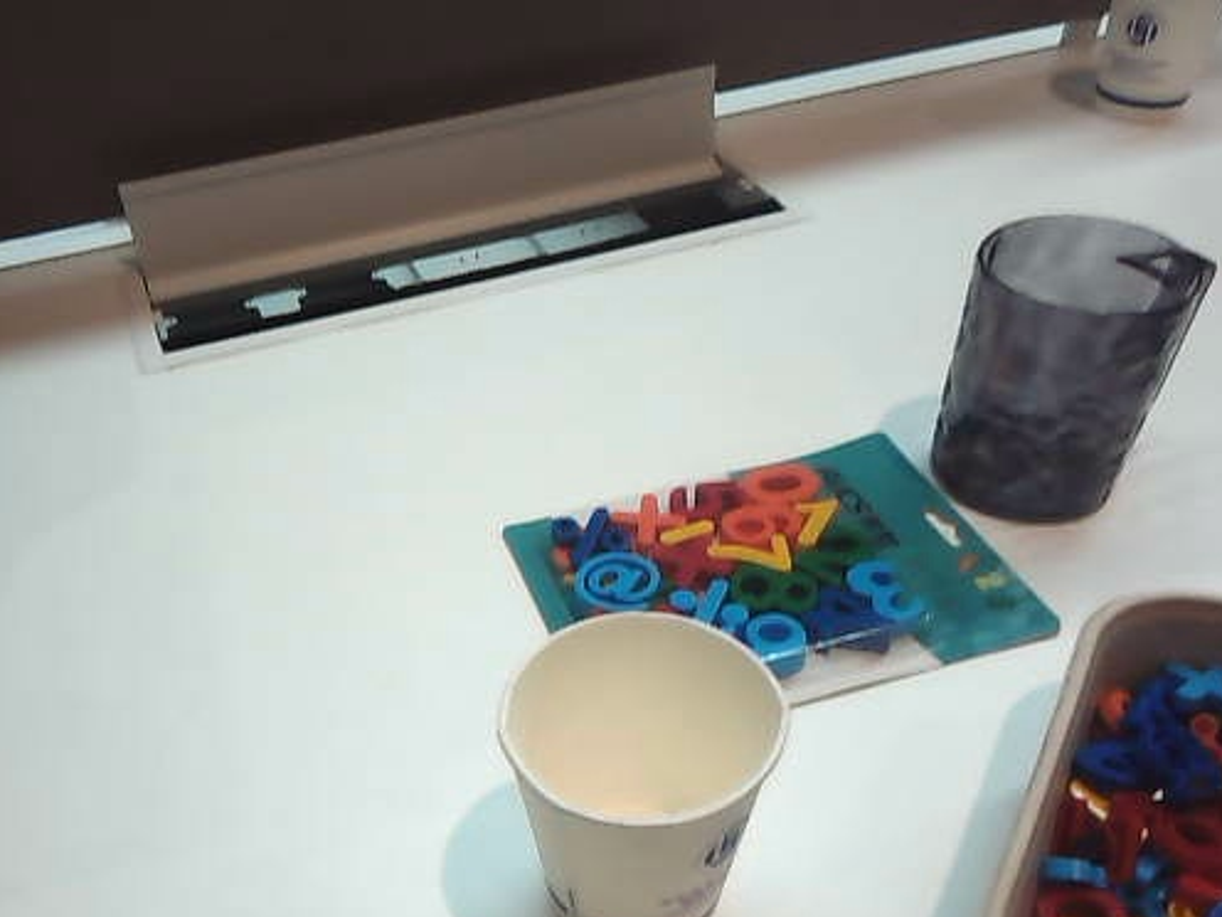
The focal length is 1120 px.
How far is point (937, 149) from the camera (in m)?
0.712
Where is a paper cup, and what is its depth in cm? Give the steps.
Location: (639, 721)
Opposite edges: (562, 914), (686, 619)
Apparent size = sqrt((686 - 562)**2 + (914 - 619)**2) = 320 px
Physical size ~ 9.5 cm
Depth = focal length * physical size / apparent size = 1120 * 9.5 / 320 = 33.2 cm
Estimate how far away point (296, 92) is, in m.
0.659
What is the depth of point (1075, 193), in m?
0.655
